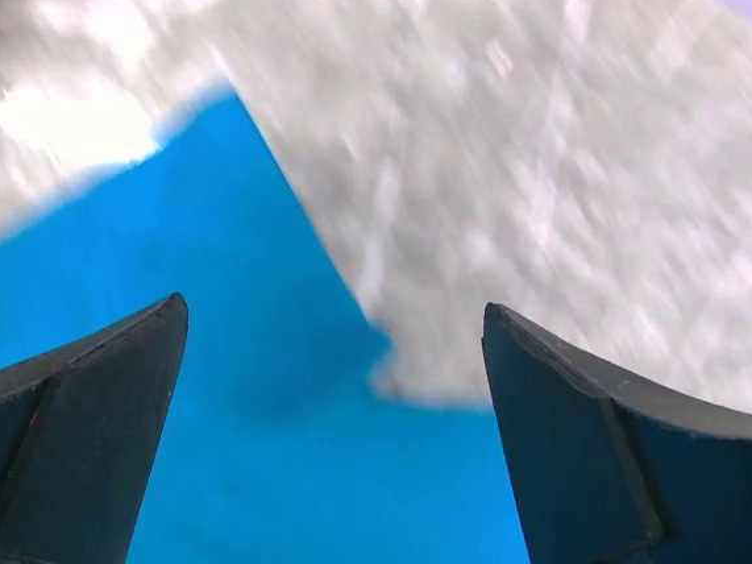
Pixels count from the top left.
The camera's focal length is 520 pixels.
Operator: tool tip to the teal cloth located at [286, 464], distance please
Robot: 17.1 centimeters.
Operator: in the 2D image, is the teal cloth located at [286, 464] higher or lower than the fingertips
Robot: Lower.
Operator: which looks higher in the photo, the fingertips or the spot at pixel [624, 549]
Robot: The fingertips.
